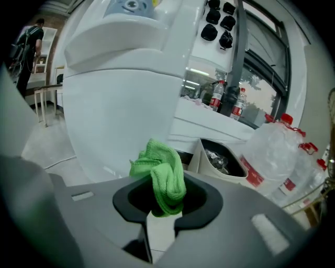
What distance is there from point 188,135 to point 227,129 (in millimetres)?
230

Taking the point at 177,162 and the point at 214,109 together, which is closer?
the point at 177,162

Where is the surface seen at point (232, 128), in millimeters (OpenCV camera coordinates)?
(369, -27, 386)

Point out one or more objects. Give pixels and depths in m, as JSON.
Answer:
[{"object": "cloth", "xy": [160, 175], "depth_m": 0.083}, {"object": "small waste bin", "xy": [220, 157], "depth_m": 0.374}]

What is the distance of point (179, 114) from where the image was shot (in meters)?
0.406

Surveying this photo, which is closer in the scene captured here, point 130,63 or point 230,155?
point 130,63

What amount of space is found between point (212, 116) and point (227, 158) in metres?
0.234

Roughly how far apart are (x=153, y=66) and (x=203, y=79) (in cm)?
75.4

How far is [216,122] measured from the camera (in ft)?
1.282

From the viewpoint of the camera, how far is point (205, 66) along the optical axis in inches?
22.04

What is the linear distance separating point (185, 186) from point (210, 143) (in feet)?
1.318

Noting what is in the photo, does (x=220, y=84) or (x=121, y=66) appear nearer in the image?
(x=121, y=66)

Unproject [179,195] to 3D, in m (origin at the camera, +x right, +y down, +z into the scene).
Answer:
(0.012, 0.069, 0.075)

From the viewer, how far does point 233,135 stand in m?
0.397

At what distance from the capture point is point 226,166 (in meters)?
0.325

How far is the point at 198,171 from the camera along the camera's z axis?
11.06 inches

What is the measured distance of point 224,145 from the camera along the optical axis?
0.409 m

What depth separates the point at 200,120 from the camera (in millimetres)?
400
